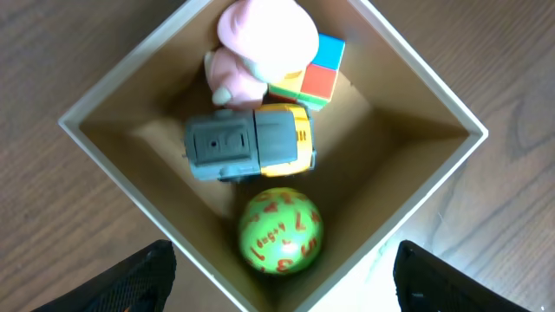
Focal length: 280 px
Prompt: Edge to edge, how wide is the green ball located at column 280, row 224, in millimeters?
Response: Around 63 millimetres

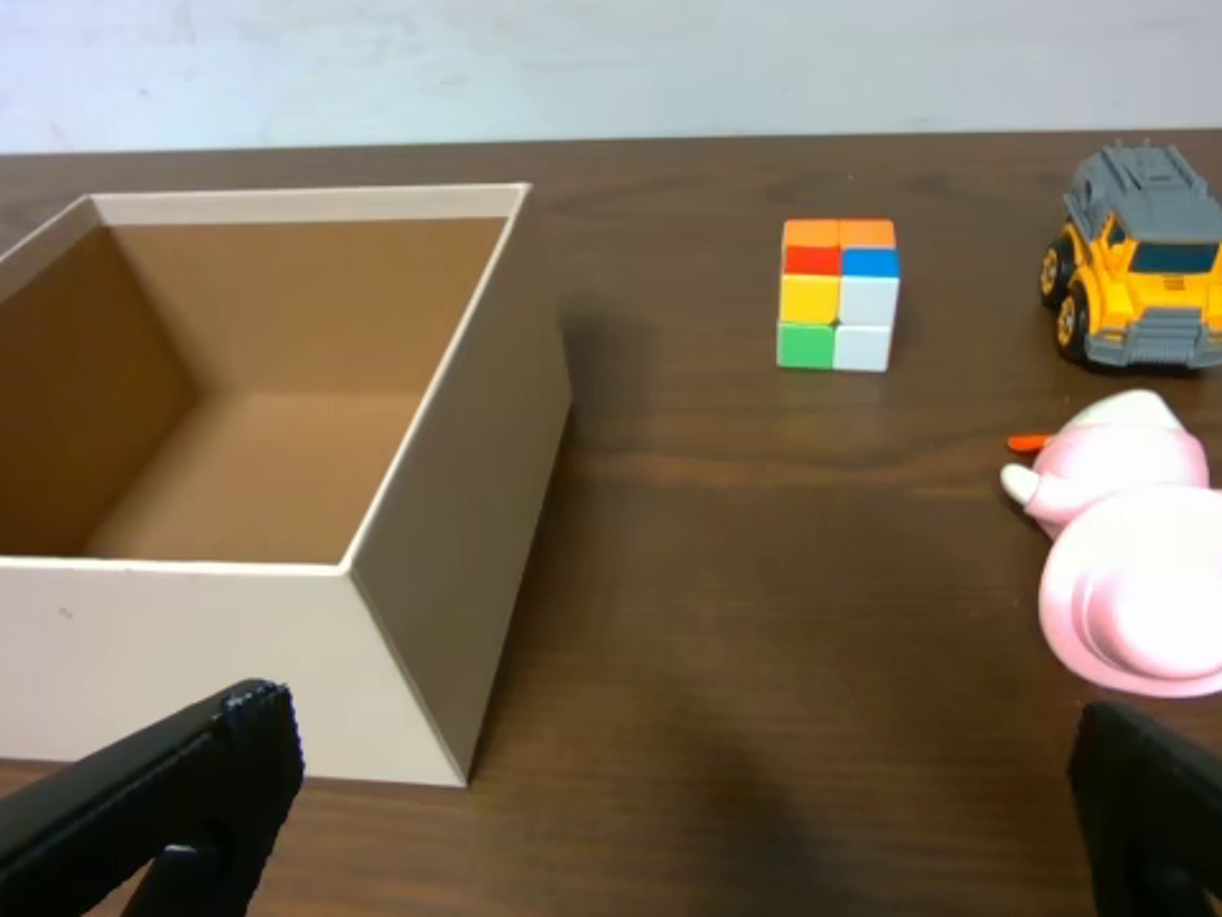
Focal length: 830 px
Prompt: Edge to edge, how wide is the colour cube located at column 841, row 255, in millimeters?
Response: Around 48 millimetres

